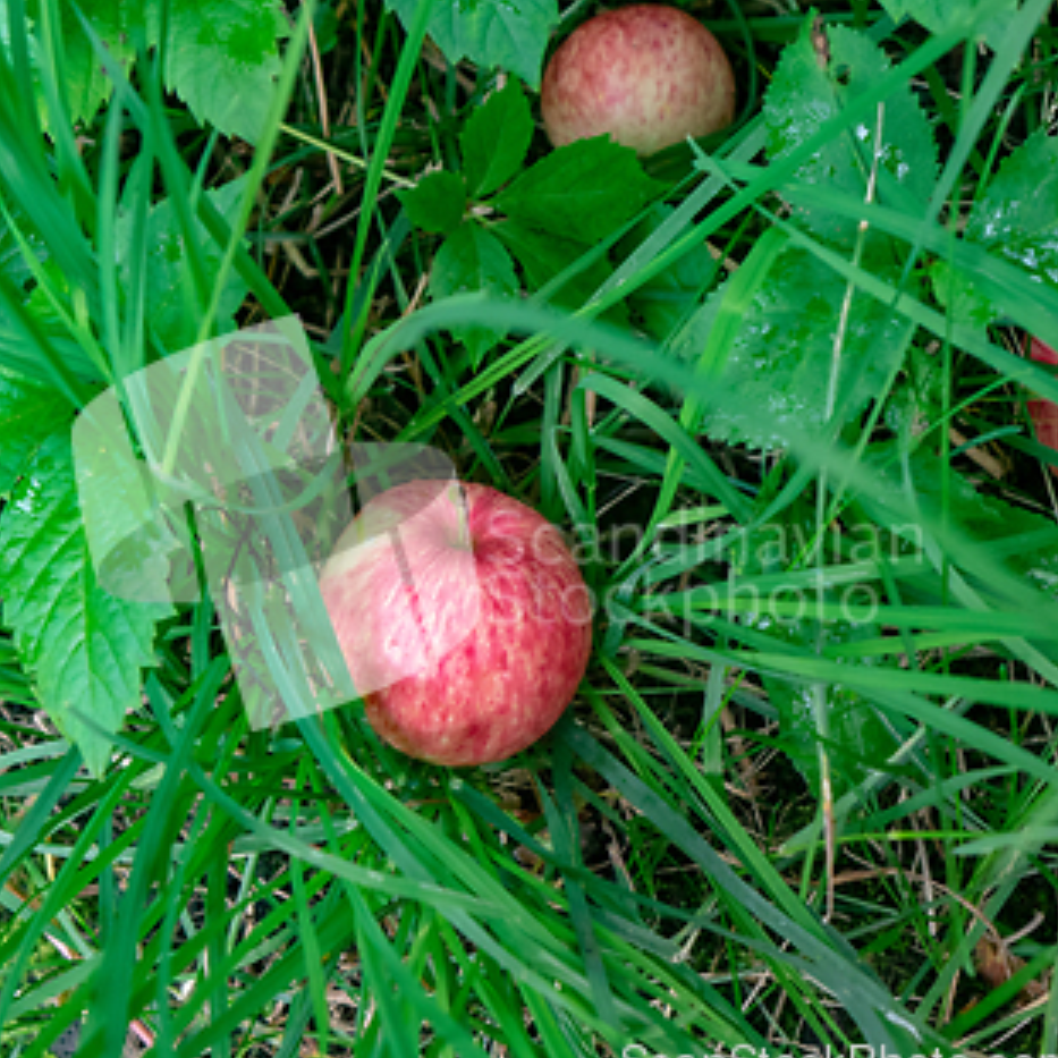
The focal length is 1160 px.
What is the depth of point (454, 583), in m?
0.283
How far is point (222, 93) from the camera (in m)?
0.285
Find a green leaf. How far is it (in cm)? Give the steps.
Position in the image: (69, 610)
Edges: (32, 460), (103, 770)
Span in the image = sqrt((103 - 32)^2 + (770 - 460)^2) = 318 px
True span ≈ 7.3 cm
Distance = focal length * true span / span in the image = 1160 * 7.3 / 318 = 26.6 cm
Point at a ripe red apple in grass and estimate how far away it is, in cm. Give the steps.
Position in the image: (457, 620)
Edges: (399, 488), (515, 753)
Span in the image = sqrt((515 - 399)^2 + (753 - 488)^2) = 289 px
True span ≈ 7.2 cm
Distance = focal length * true span / span in the image = 1160 * 7.2 / 289 = 28.9 cm
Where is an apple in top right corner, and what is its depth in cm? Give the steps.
Position in the image: (637, 79)
Edges: (542, 90), (733, 73)
Span in the image = sqrt((733 - 542)^2 + (90 - 73)^2) = 192 px
True span ≈ 5.6 cm
Distance = focal length * true span / span in the image = 1160 * 5.6 / 192 = 33.8 cm
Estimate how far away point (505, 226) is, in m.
0.323
